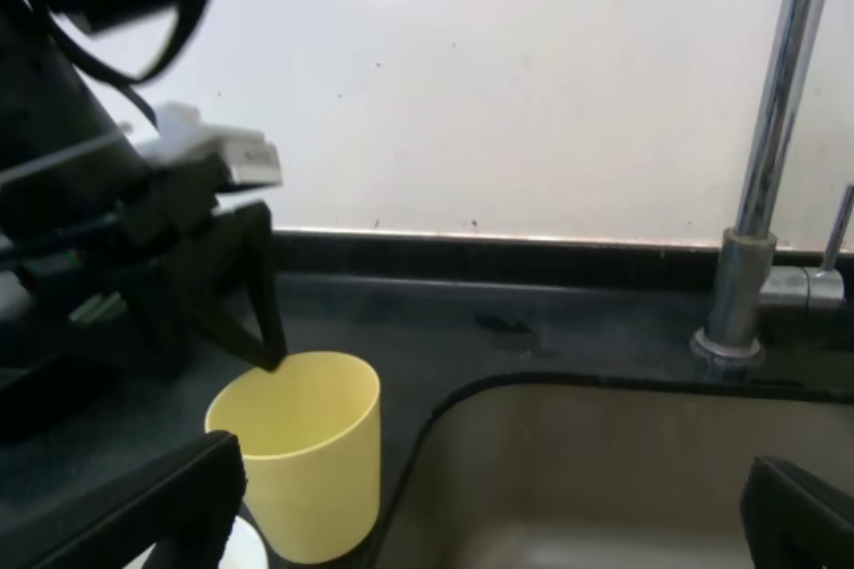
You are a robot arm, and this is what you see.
the tap located at (x=761, y=206) depth along approach from the jaw tips:
28 cm
required lateral move for the tap located at (x=761, y=206):
right
